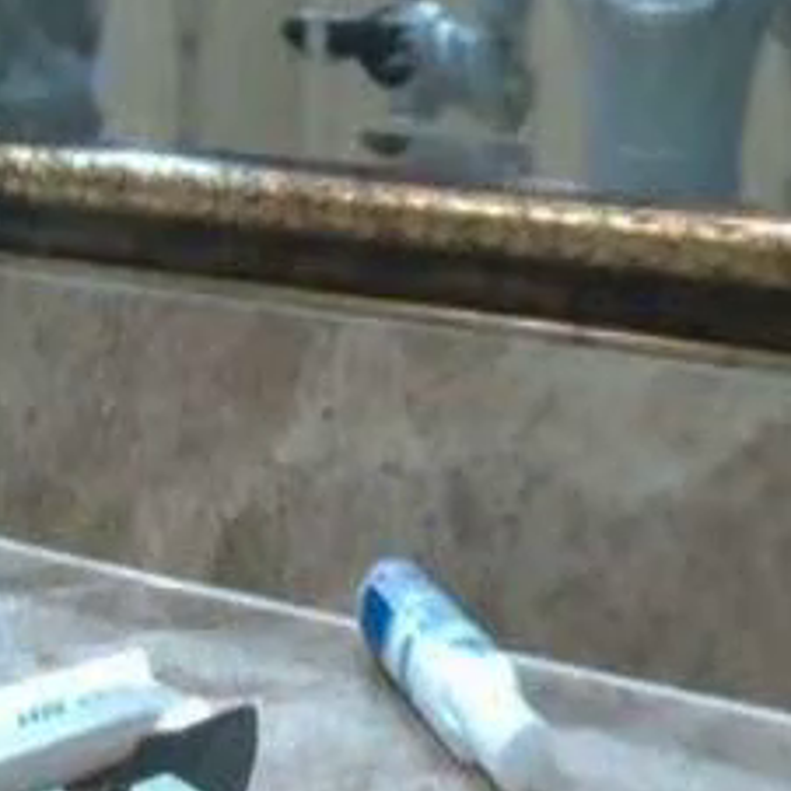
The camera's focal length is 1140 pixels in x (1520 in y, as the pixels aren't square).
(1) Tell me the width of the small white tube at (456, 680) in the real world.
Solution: Somewhere near 42 millimeters.
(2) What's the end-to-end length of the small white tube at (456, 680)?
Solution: Probably 128 millimeters.
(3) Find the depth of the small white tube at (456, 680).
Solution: That's 487 millimeters.
